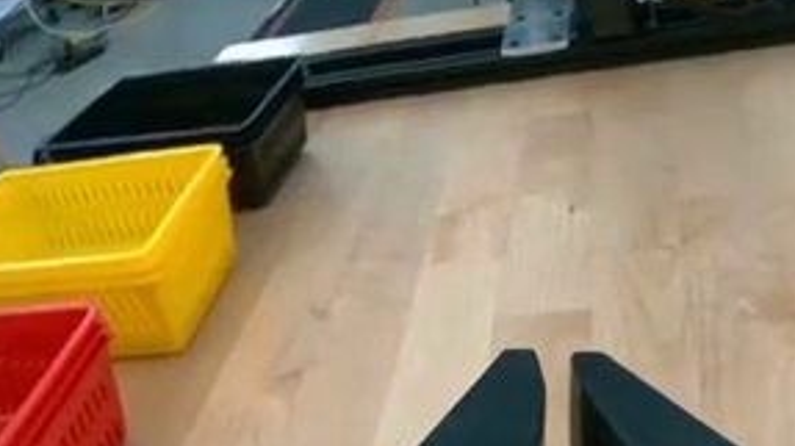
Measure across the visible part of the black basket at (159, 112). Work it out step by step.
True size ~ 16.9 cm
Opposite edges: (56, 132), (306, 132)
Size in the image = 306 - 56 = 250 px
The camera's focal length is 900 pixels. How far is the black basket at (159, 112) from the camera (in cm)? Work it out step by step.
Depth = focal length * true size / size in the image = 900 * 16.9 / 250 = 60.8 cm
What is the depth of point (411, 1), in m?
3.26
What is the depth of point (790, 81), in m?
0.60
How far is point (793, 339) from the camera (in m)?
0.39
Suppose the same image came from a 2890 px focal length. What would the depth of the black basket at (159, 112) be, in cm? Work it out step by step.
Depth = focal length * true size / size in the image = 2890 * 16.9 / 250 = 195.4 cm
